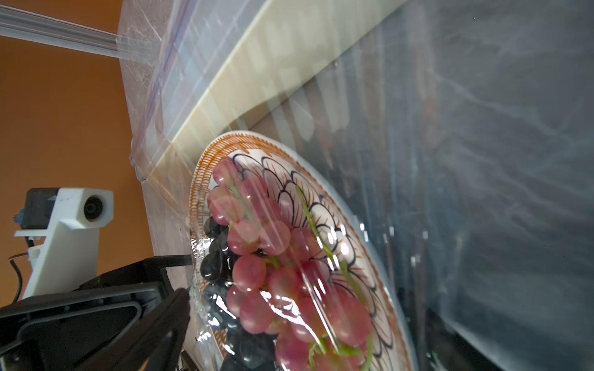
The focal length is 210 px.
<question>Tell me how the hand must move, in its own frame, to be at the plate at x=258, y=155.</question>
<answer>0.8 inches to the left, 1.8 inches up and 2.2 inches forward</answer>
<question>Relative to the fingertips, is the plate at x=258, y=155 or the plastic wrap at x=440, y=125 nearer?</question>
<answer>The plate</answer>
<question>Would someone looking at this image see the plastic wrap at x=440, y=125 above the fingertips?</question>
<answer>Yes</answer>
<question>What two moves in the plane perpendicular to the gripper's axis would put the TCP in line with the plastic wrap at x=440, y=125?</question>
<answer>2.5 inches to the right and 2.7 inches up</answer>
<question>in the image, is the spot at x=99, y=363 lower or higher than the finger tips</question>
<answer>Lower</answer>
